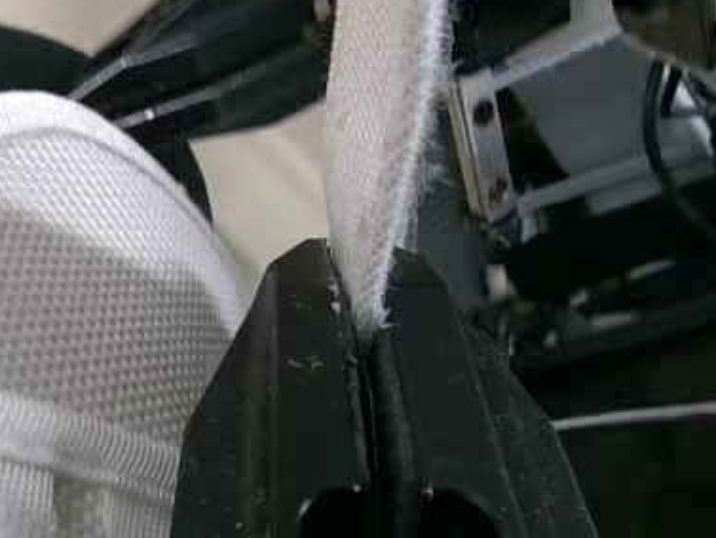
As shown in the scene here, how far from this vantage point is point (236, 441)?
0.206ft

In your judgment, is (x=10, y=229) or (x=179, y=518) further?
(x=10, y=229)

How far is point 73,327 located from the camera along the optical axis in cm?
9.4

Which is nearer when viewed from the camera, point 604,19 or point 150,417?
point 150,417

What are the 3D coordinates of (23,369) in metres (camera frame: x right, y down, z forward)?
(-0.040, 0.012, 0.088)

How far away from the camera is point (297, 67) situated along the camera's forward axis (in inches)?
5.45

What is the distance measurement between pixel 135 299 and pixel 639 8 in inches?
3.73

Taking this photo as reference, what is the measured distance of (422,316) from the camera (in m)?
0.072

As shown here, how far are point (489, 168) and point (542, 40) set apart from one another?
0.029m

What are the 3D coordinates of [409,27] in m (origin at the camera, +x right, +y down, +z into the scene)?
(0.005, -0.021, 0.066)

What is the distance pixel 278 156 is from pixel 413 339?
5.40 inches

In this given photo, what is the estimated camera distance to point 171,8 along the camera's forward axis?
131mm

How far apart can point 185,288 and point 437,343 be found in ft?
0.158

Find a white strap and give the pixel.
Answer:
[380, 33]

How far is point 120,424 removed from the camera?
0.303 feet

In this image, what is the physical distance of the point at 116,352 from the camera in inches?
3.81

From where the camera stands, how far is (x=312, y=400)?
0.208 feet

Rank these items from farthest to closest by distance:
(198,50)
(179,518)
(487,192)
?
1. (487,192)
2. (198,50)
3. (179,518)
